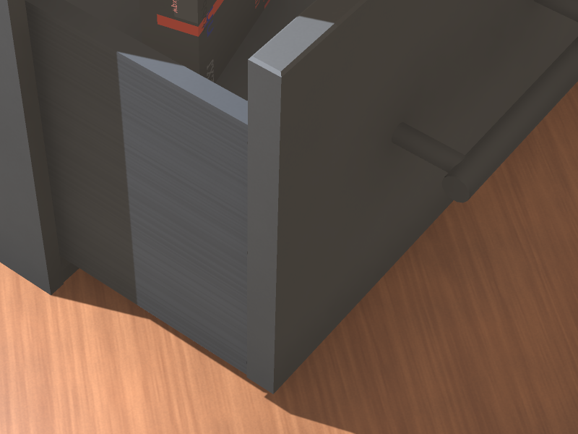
Question: Give me the range from the camera to the surface at (290,317). Answer in a sentence.
Answer: From the look of it, the surface at (290,317) is 53.6 centimeters from the camera.

Question: For this image, is the surface at (230,3) less than 33 centimeters away from the camera?
Answer: no

Question: What's the camera depth reading for the surface at (446,168)? Answer in a sentence.
Answer: Looking through the camera, the surface at (446,168) is about 52.6 centimeters away.

Question: What's the camera's distance to the surface at (223,269)? Answer in a sentence.
Answer: The z-distance from the camera to the surface at (223,269) is 53.1 centimeters.

Question: Please tell me the depth of the surface at (322,235) as seen from the camera. Answer in a sentence.
Answer: The surface at (322,235) appears at a camera distance of 52.5 centimeters.

Question: Distance of the surface at (206,279) from the lens? Answer in a sentence.
Answer: Along the camera's viewing axis, the surface at (206,279) is 54.2 centimeters out.

Question: distance the surface at (230,3) and the surface at (223,269)
Reply in plain English.
Answer: Straight-line distance, the surface at (230,3) to the surface at (223,269): 15.7 centimeters.

